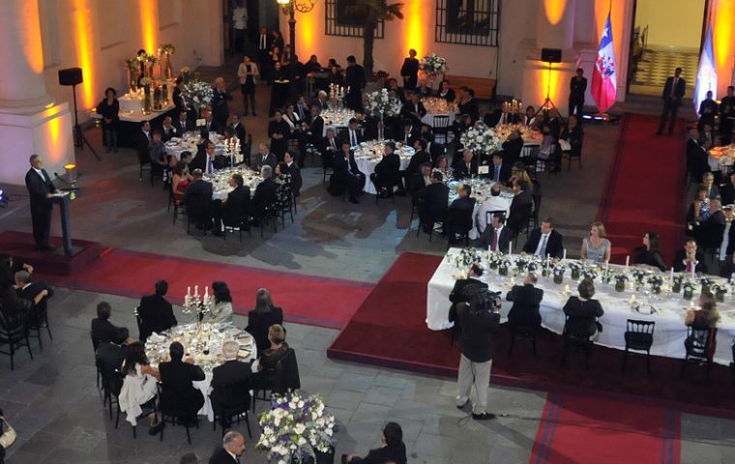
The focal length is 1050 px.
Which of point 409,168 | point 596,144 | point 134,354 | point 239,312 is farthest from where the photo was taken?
point 596,144

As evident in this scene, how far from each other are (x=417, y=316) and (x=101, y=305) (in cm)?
413

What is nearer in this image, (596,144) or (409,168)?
(409,168)

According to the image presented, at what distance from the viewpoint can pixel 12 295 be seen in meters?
12.0

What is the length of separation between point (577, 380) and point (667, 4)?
23.7m

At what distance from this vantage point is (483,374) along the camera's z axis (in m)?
10.9

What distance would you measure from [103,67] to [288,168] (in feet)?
25.4

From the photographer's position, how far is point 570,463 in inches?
410

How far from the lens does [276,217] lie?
16562 millimetres

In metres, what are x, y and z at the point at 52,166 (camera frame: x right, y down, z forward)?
(-5.49, -1.14, 18.27)

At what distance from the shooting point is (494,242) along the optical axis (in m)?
13.8

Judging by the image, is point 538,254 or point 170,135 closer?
point 538,254

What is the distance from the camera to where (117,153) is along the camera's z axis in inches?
809

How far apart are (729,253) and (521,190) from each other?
10.2 feet

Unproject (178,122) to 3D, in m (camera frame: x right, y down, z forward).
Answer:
(-3.53, -2.05, 19.55)

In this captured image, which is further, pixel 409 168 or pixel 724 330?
pixel 409 168

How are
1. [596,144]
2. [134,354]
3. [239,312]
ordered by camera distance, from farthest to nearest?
[596,144] > [239,312] > [134,354]

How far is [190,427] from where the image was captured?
35.7ft

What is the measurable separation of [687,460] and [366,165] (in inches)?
348

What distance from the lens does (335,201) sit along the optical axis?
1795 cm

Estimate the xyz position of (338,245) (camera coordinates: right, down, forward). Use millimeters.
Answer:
(-451, 200, 16016)

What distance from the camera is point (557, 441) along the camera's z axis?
1077cm

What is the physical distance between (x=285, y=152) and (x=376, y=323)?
240 inches
